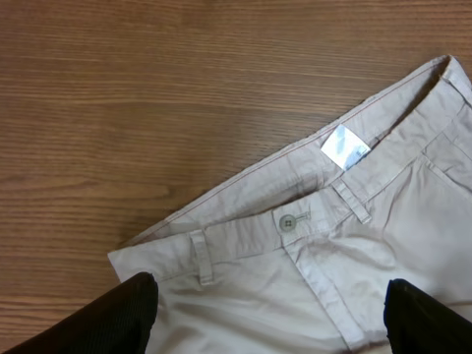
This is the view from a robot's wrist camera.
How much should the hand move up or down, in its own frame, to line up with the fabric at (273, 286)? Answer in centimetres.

17.2 cm down.

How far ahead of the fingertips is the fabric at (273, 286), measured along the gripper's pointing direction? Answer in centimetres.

Around 17.4 cm.

